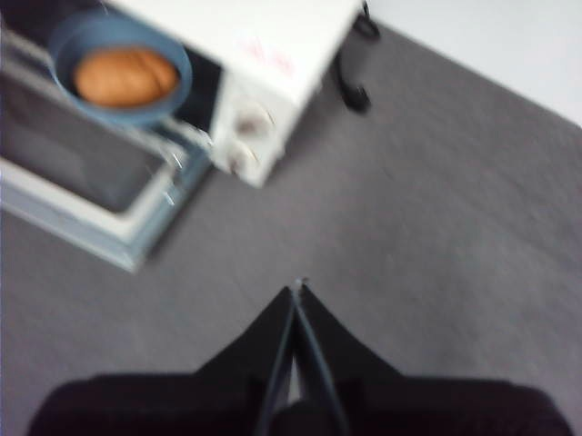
### Nearer to camera: the spot at (543, 34), or the potato seen at (125, 77)?
the potato seen at (125, 77)

### Depth check: is the oven seen at (264, 54) in front of the spot at (118, 303) from the camera's point of view?
yes

### Tell which is farther away: the spot at (195, 205) or the spot at (505, 105).
the spot at (505, 105)

### If I'm looking through this camera, how far away is the spot at (296, 292) in mm?
127 mm

### How far away does the spot at (286, 226) sit from the point where this was shot in mm?
519 mm

### Is distance camera to the spot at (139, 34) smaller than 200 mm?
no

### Find the real distance, not the image one, between the potato seen at (125, 77) and the spot at (543, 34). (in mm)
619 mm

### How long would a straight line from the spot at (195, 205) to the oven seen at (264, 54) be in mm?
216 mm

